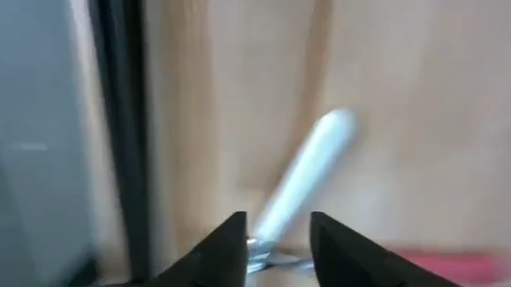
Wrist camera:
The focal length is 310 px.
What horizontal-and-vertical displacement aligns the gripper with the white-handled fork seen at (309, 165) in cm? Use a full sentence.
Pointing the fingers straight at the white-handled fork seen at (309, 165) calls for a shift of 1.9 centimeters to the right and 0.4 centimeters up.
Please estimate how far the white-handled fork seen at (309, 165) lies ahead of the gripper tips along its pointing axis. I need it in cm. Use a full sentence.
To be level with the white-handled fork seen at (309, 165), the gripper must still advance 5.6 centimeters.
